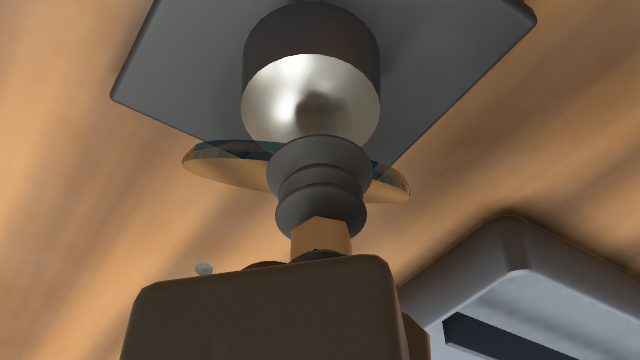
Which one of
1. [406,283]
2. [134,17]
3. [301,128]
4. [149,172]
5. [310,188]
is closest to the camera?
[310,188]

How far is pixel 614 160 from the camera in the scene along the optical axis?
208 mm

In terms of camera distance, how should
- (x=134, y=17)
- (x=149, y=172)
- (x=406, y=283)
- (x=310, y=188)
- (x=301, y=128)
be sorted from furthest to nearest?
(x=406, y=283) → (x=149, y=172) → (x=134, y=17) → (x=301, y=128) → (x=310, y=188)

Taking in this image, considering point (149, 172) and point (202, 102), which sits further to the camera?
point (149, 172)

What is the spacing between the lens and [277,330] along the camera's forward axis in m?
0.062

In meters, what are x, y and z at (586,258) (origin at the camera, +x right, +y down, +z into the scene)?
(0.109, 0.032, 0.236)

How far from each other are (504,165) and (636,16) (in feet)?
0.213

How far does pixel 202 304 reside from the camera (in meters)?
0.066

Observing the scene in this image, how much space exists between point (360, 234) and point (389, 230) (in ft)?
0.039

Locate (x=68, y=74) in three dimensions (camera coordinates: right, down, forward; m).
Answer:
(-0.079, -0.033, 0.182)

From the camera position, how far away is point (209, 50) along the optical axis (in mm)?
162

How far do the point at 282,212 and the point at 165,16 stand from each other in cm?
6.8

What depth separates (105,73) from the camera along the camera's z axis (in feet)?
0.597

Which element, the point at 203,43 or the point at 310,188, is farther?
the point at 203,43

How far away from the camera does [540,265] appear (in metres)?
0.211

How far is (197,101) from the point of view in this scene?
6.88 inches

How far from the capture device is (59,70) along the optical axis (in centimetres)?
18.1

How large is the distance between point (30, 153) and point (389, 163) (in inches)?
5.02

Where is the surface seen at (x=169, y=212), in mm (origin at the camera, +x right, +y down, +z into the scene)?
(-60, 13, 229)

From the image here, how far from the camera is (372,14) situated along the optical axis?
0.505ft

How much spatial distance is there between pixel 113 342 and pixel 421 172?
0.632 feet

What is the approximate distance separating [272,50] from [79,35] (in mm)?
68

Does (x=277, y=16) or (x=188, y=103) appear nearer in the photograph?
(x=277, y=16)
